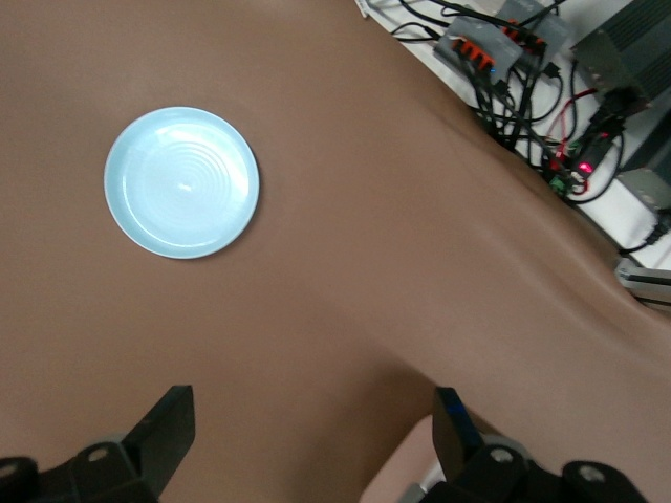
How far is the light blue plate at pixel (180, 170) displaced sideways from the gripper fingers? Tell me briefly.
7.4 in left, roughly.
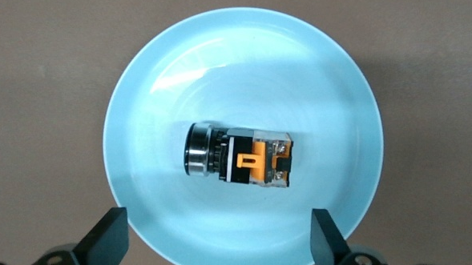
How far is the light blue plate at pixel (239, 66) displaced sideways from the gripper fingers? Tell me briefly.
0.4 in right, roughly.
